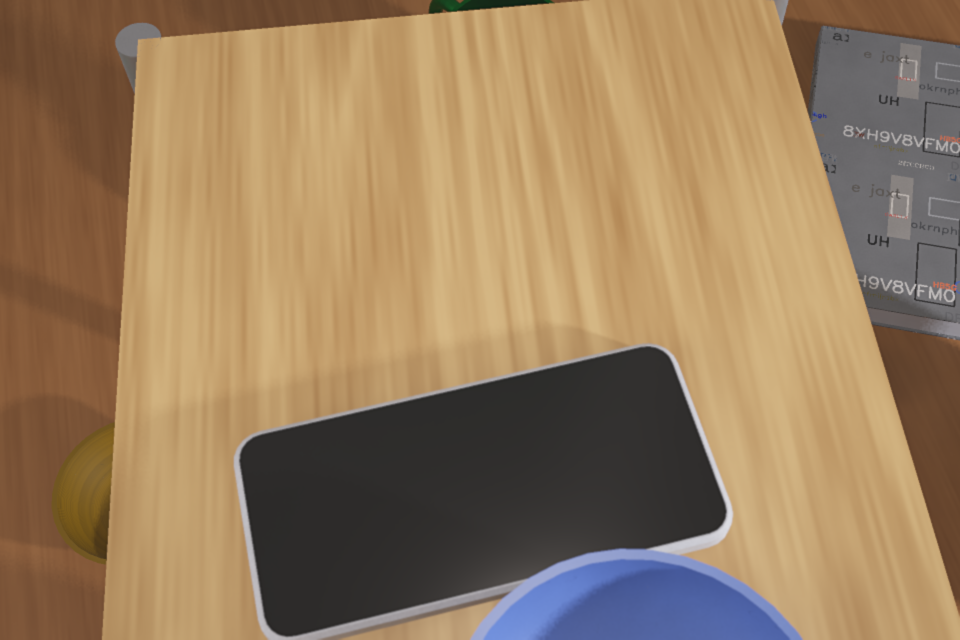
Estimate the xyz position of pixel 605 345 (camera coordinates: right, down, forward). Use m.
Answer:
(0.043, 0.009, 0.422)

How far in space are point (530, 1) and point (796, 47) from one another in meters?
0.21

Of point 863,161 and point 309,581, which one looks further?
point 863,161

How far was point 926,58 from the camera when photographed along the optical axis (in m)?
0.86

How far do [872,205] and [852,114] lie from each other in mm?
77

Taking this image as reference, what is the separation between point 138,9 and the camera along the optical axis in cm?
93.3

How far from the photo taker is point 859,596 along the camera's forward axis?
1.231 feet

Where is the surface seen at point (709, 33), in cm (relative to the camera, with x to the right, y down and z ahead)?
(9.2, -11.5, 49.4)

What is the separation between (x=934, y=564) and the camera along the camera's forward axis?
38.0 centimetres

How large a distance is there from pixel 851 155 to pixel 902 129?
4.3 cm

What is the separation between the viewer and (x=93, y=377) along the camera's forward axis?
0.77m

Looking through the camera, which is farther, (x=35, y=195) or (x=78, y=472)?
(x=35, y=195)

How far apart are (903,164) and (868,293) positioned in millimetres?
108

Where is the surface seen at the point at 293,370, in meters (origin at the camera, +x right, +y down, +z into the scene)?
(-0.064, 0.017, 0.419)

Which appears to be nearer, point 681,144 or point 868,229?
point 681,144

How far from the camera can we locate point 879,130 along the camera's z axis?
833 millimetres

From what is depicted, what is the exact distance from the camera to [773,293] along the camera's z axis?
43.1cm

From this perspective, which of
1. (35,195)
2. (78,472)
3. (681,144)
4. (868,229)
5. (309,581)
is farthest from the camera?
(35,195)

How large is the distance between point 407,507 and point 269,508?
0.04 meters

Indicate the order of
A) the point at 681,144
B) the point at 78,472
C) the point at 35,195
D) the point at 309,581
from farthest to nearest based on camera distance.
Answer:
1. the point at 35,195
2. the point at 78,472
3. the point at 681,144
4. the point at 309,581

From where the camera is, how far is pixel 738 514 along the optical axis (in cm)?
39.0

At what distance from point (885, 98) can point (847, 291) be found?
0.47m

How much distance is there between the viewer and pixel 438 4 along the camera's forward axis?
2.738 ft
